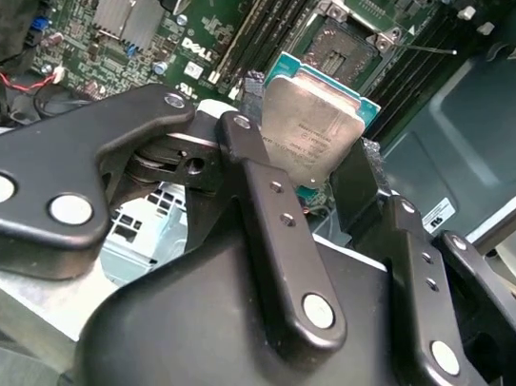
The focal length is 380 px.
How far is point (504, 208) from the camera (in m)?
0.20
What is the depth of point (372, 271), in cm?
8.8
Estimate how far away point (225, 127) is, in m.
0.10
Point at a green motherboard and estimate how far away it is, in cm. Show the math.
Position in the image: (341, 0)
Edge pixels: (49, 15), (501, 15)
Size in pixels = 501 - 49 = 452 px
Actual size ≈ 35.5 cm
Depth = focal length · actual size / size in pixels = 380 · 35.5 / 452 = 29.8 cm
